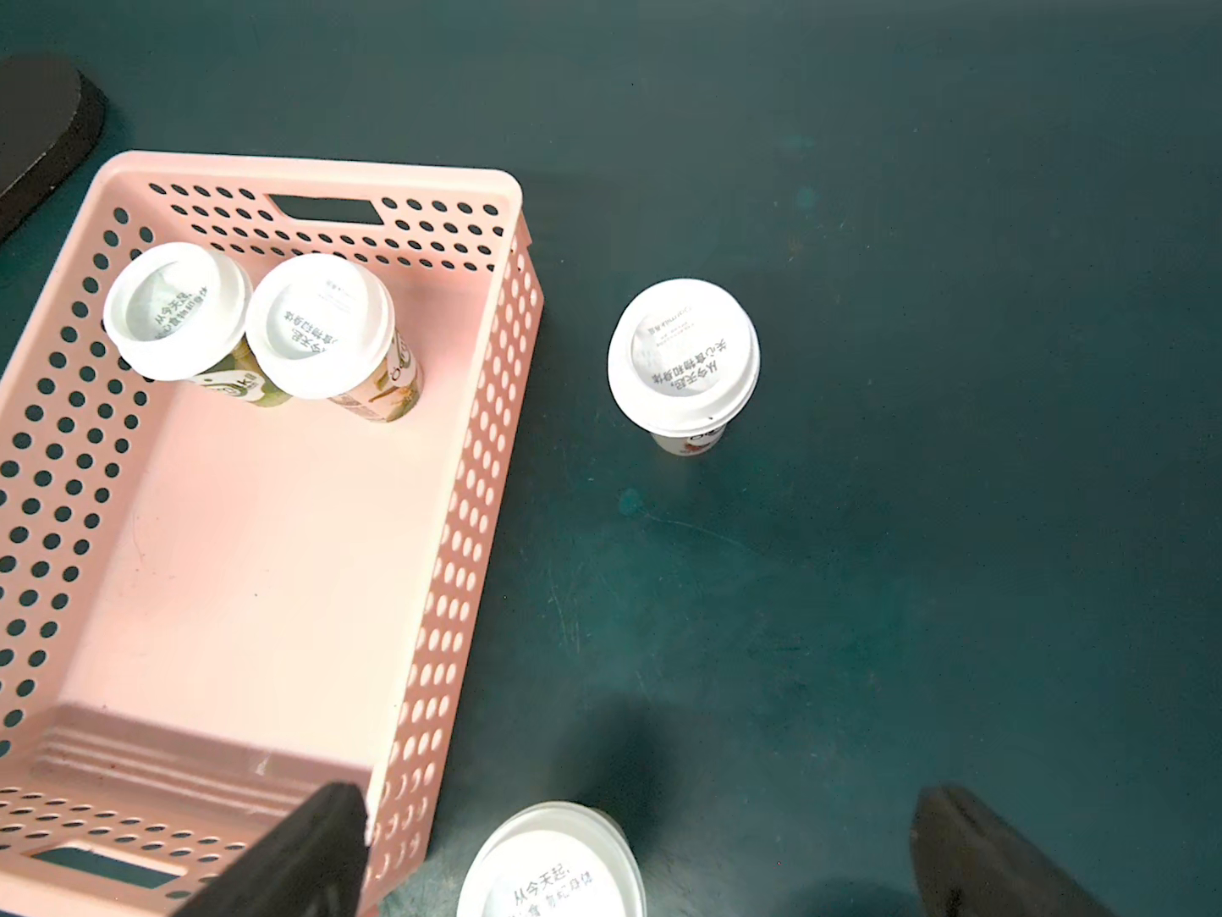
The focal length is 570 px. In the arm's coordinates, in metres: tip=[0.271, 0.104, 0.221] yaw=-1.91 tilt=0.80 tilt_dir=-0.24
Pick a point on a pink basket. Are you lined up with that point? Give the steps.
Pink basket: pixel (255, 563)
Going straight down, the gripper lands at: (666, 745)
Error right in the picture ≈ -0.247 m
Error up in the picture ≈ 0.092 m
Picture right, in the arm's axes = (cos(yaw), sin(yaw)) = (cos(-1.91), sin(-1.91)) = (-0.333, -0.943)
Picture up, in the arm's axes = (-sin(yaw), cos(yaw)) = (0.943, -0.333)
Move = error right × picture right + error up × picture up = -0.247 × (-0.333, -0.943) + 0.092 × (0.943, -0.333) = (0.169, 0.202) m
Goal = tip + move = (0.271, 0.104) + (0.169, 0.202) = (0.440, 0.306) m
Distance to move = √(0.169² + 0.202²) = 0.263 m
Lined up (within 0.02 m)? 0.263 ≥ 0.02, so no
